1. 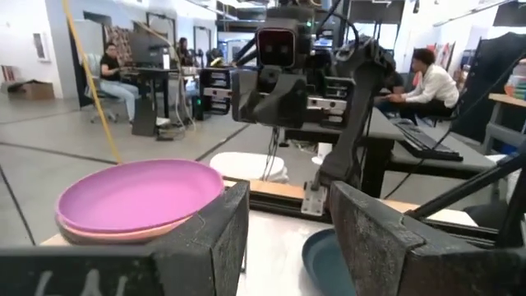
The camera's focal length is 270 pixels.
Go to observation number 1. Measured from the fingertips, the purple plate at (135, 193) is 32.6 cm away.
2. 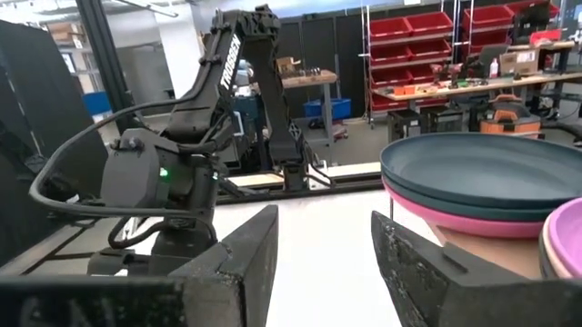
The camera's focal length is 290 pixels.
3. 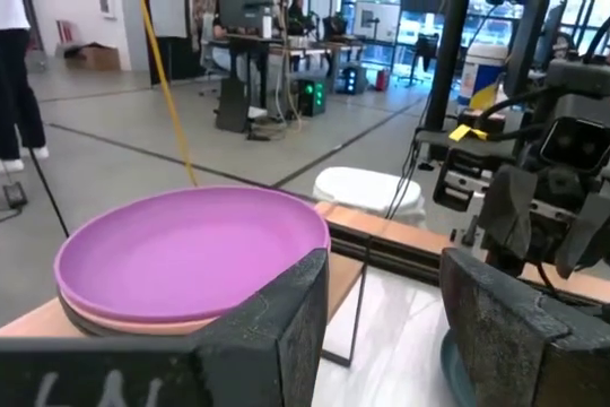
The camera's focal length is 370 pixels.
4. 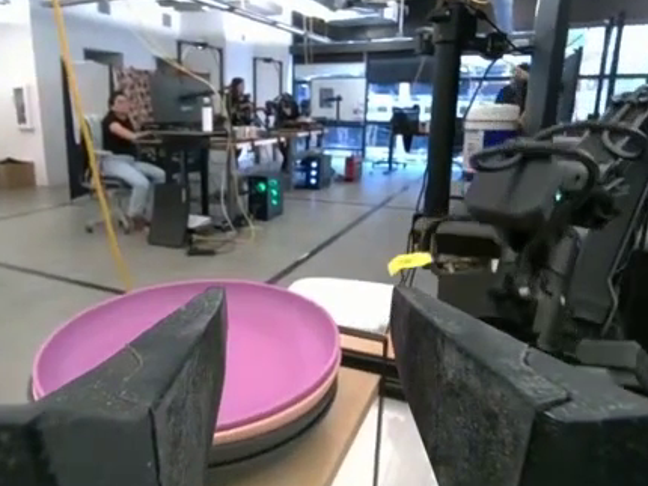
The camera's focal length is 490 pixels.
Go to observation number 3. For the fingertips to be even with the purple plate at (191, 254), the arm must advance 17.4 cm.
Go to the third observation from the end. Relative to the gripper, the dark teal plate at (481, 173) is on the right.
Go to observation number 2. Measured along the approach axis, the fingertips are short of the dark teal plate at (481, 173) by 22.5 cm.
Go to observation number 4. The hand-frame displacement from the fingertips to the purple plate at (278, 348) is 0.3 cm left, 13.6 cm down and 19.3 cm forward.
